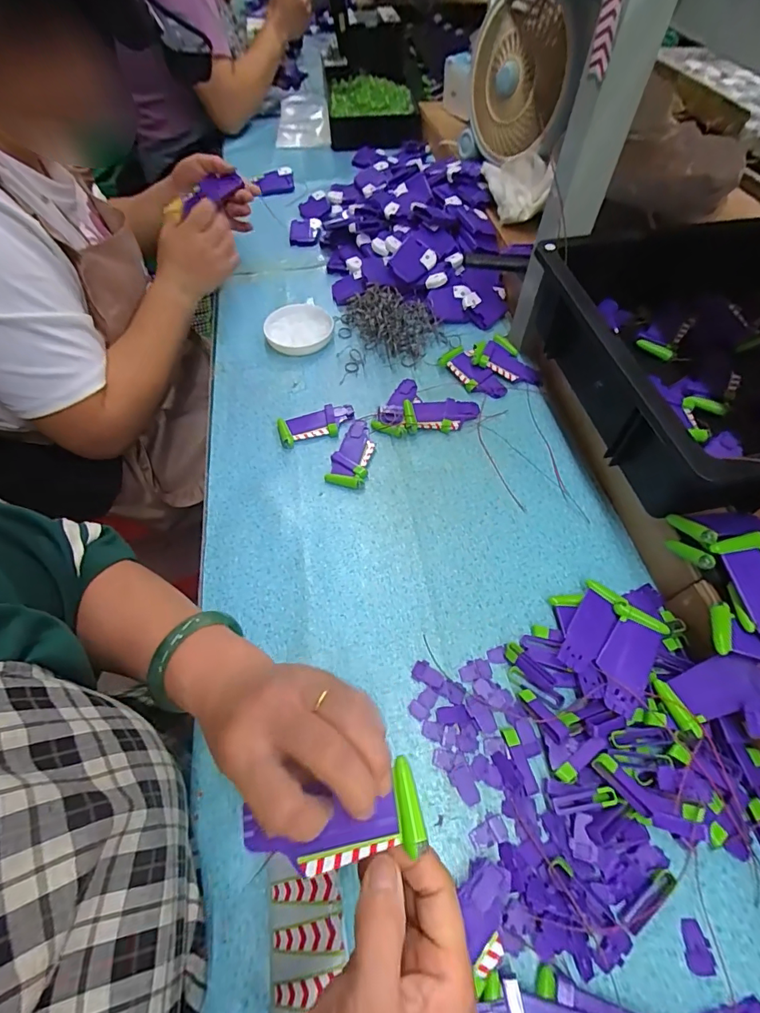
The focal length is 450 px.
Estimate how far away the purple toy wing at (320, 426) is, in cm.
53.1
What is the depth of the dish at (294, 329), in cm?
62.3
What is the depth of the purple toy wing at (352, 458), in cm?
50.8
